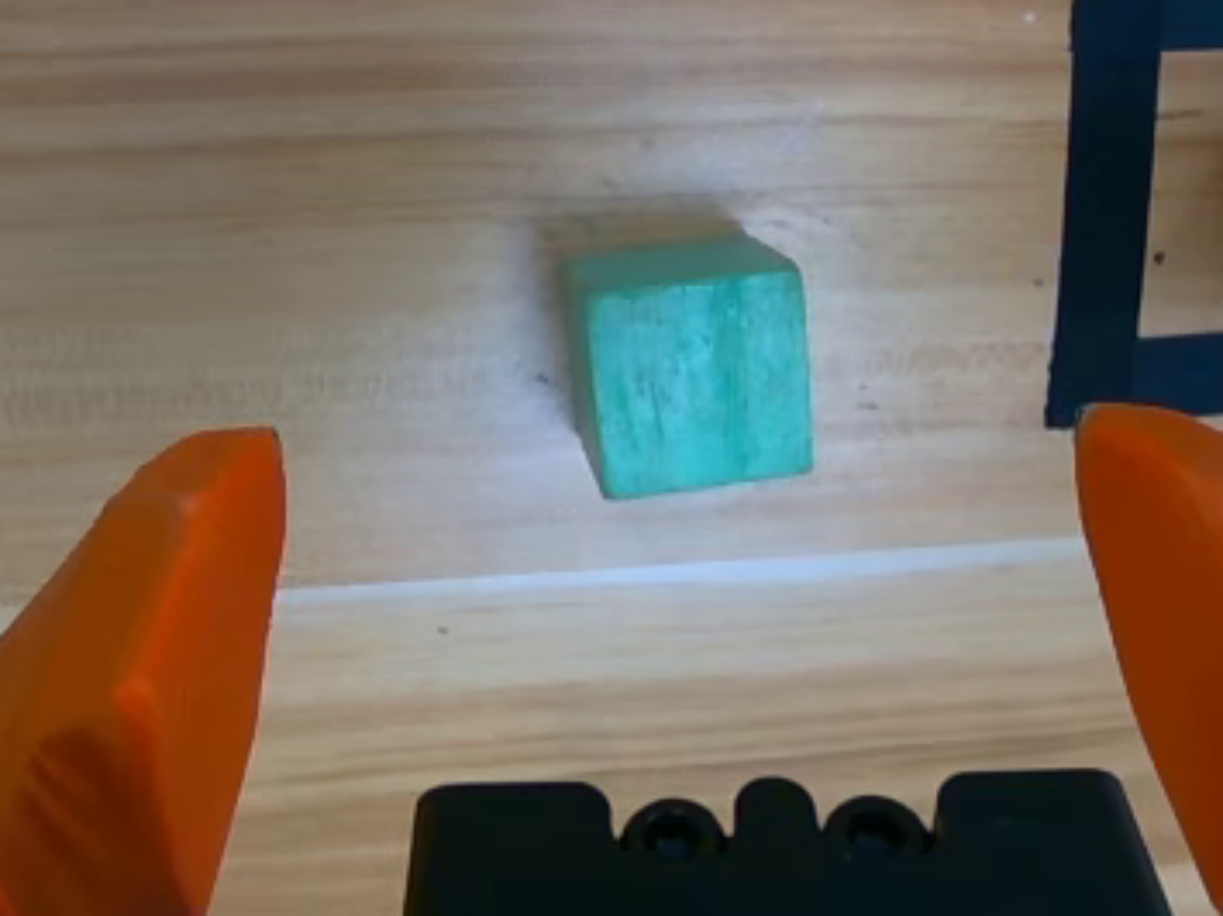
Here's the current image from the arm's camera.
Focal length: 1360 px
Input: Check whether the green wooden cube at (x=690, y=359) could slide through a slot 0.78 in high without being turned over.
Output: nope
